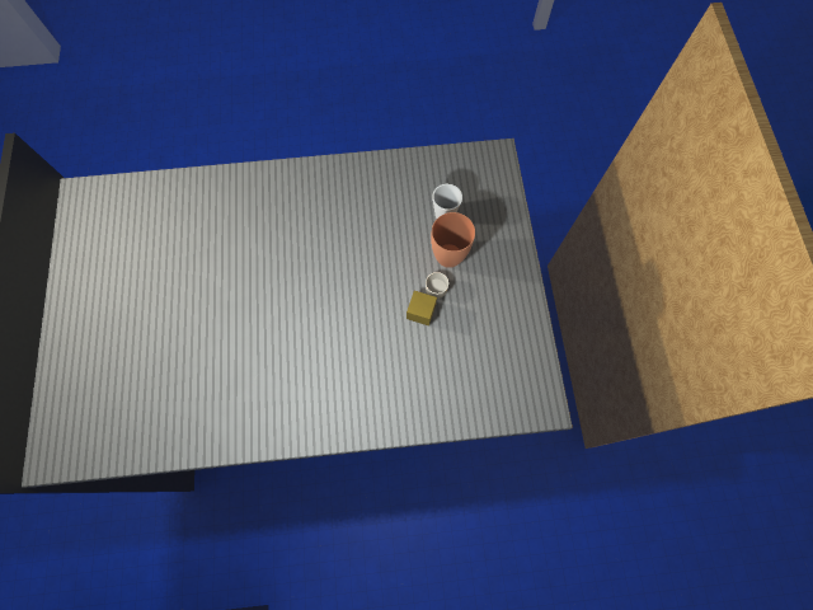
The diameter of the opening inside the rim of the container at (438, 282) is 4.7 cm.
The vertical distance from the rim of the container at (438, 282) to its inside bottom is 3.2 cm.
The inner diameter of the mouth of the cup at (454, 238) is 8.6 cm.
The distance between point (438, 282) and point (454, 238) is 10.6 cm.
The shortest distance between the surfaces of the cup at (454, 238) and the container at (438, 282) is 2.1 cm.
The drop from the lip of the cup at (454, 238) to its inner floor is 11.7 cm.
